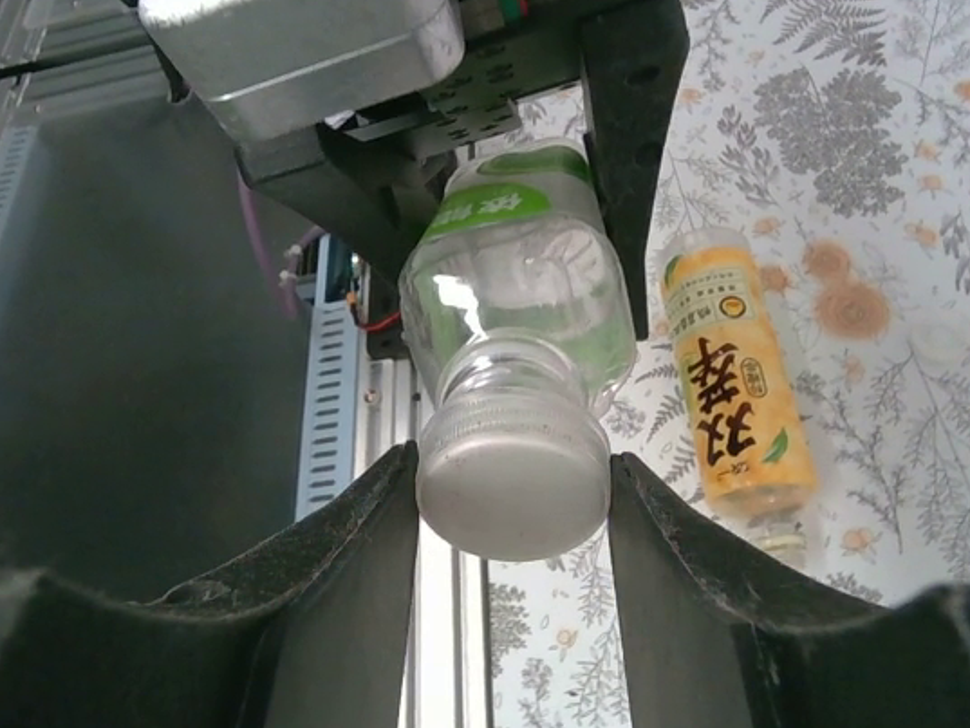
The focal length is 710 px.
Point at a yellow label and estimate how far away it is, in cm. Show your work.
Position in the image: (736, 387)
Endpoints: (700, 248), (766, 509)
Size in the image = √((766 − 700)² + (509 − 248)²) = 269 px
Actual size ≈ 16.2 cm
Depth = focal length × actual size ÷ size in the image = 710 × 16.2 ÷ 269 = 42.8 cm
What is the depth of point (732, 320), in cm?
41.6
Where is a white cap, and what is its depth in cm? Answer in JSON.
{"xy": [513, 468], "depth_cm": 13.2}
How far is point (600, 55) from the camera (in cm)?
15.1
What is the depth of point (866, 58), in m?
0.565
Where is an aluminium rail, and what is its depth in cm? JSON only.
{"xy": [436, 685], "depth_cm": 42.0}
